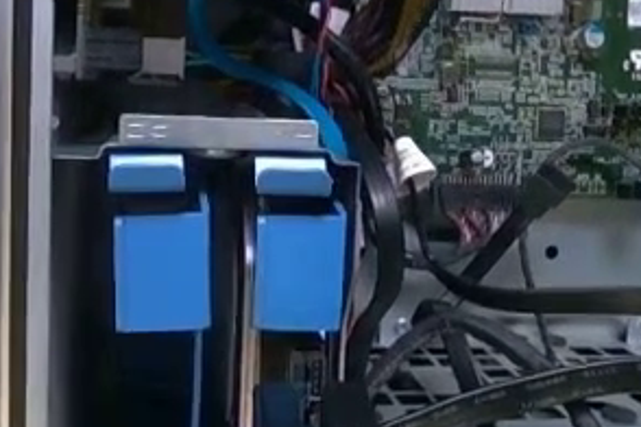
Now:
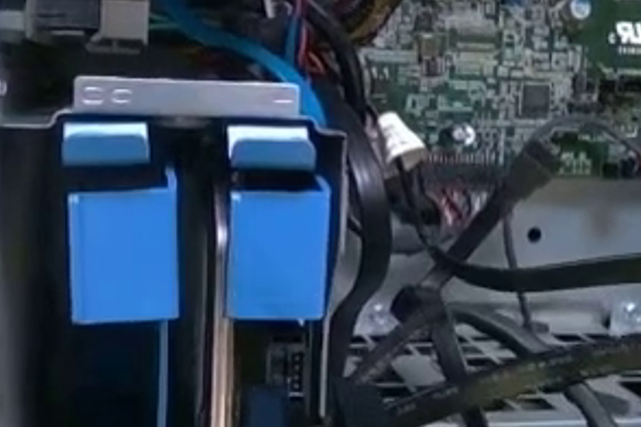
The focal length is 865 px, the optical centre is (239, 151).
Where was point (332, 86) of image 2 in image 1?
[354, 114]
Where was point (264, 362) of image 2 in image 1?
[288, 369]
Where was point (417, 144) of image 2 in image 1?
[428, 167]
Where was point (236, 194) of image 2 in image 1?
[262, 218]
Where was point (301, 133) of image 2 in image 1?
[320, 164]
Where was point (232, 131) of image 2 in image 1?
[258, 162]
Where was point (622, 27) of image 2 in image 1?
[636, 54]
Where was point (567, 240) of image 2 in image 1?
[584, 258]
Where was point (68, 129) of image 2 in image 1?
[113, 161]
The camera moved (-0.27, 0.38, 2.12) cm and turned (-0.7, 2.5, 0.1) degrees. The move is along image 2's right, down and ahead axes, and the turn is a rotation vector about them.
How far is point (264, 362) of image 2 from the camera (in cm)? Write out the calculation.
Same point in image 1: (288, 369)
Lens distortion: small
With the camera's turn undone = (288, 369) rotated by (0.7, -2.5, -0.1) degrees = (250, 357)
Shift in x = 250 - 264 = -14 px
Pixels from centre = 250 - 239 = 11 px
Depth = (focal length * move right - pixels from centre * move ahead) / shift = (865 * (-0.27) - 11 * 2.12) / (-14) = (-233.55 - 23.32) / (-14) = -256.87 / (-14) = 18.3 cm
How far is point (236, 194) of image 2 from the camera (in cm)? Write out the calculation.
Same point in image 1: (262, 218)
Lens distortion: small
With the camera's turn undone = (262, 218) rotated by (0.7, -2.5, -0.1) degrees = (224, 207)
Shift in y = 207 - 194 = 13 px
Pixels from centre = 207 - 151 = 56 px
Depth = (focal length * move down - pixels from centre * move ahead) / shift = (865 * 0.38 - 56 * 2.12) / 13 = (328.7 - 118.72) / 13 = 209.98 / 13 = 16.2 cm
